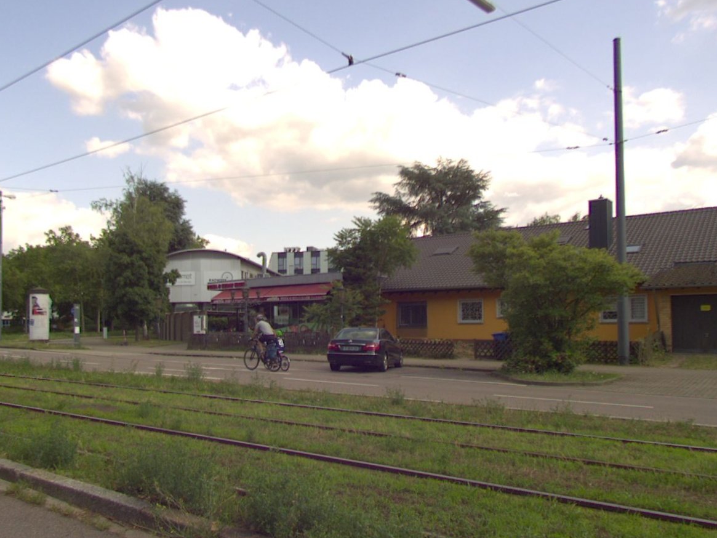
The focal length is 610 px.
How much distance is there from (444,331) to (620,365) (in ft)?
43.6

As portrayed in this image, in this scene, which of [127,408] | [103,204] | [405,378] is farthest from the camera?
[103,204]

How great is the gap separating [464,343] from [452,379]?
1624 centimetres

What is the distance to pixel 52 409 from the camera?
9931mm

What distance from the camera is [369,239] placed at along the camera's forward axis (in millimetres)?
34244

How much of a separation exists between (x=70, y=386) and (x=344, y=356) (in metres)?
8.36

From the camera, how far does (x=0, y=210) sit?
42075 millimetres

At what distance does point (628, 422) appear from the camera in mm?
8803

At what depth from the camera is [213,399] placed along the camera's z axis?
11630mm

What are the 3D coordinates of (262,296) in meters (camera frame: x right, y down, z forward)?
(-5.72, 1.59, 36.07)

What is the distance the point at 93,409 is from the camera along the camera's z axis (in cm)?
1018

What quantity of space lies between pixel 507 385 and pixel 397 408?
698 cm

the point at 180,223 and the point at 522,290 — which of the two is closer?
the point at 522,290

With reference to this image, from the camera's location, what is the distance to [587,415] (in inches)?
407

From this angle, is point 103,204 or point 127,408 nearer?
point 127,408

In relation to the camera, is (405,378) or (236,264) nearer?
(405,378)

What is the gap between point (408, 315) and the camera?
1410 inches

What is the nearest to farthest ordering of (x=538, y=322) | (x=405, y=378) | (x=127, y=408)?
(x=127, y=408) < (x=405, y=378) < (x=538, y=322)

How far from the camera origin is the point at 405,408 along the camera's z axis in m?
10.3

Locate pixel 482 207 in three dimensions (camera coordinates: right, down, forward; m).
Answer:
(12.69, -6.12, 65.63)

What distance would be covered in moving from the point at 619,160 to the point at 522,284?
24.6 ft

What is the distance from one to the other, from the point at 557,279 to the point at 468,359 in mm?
8669

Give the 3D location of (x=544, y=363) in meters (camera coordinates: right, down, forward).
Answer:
(5.35, 2.66, 18.31)
